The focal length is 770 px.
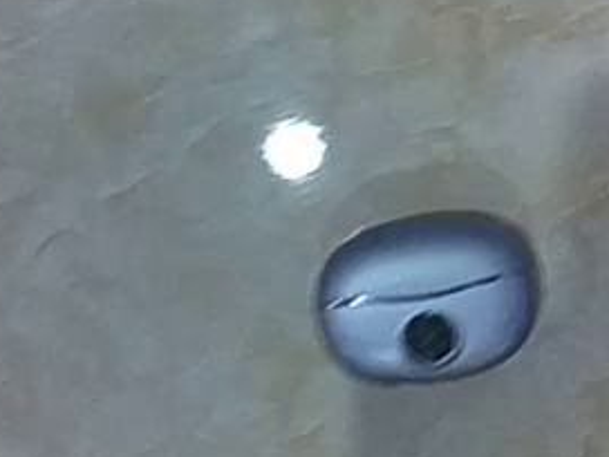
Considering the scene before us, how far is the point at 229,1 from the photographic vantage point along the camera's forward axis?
0.23 metres

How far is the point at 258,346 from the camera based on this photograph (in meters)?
0.24

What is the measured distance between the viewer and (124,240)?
247 mm

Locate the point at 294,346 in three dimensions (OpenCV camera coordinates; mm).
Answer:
(-3, 37, 241)

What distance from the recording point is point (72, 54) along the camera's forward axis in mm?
244

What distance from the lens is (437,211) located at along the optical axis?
0.23 meters

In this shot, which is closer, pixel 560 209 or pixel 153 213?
pixel 560 209

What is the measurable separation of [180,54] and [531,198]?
11.9 cm

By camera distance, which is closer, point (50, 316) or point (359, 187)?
point (359, 187)

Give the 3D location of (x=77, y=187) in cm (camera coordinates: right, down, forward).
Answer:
(-7.6, -1.3, 24.9)

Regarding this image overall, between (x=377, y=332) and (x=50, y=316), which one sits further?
(x=50, y=316)

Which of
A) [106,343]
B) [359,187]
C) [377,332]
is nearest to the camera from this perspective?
[377,332]

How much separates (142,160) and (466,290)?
111mm

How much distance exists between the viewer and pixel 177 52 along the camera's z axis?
0.24 meters

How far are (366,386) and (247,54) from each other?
110mm

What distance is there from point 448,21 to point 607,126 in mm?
58

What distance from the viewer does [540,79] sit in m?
0.22

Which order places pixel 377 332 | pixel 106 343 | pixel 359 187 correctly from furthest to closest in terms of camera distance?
1. pixel 106 343
2. pixel 359 187
3. pixel 377 332

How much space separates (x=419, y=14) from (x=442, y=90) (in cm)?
2.4

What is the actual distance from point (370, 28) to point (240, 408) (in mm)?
128

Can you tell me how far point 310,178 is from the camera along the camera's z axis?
234mm

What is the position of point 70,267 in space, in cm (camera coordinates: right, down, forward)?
(-8.0, 1.4, 25.2)

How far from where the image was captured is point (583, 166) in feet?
0.72
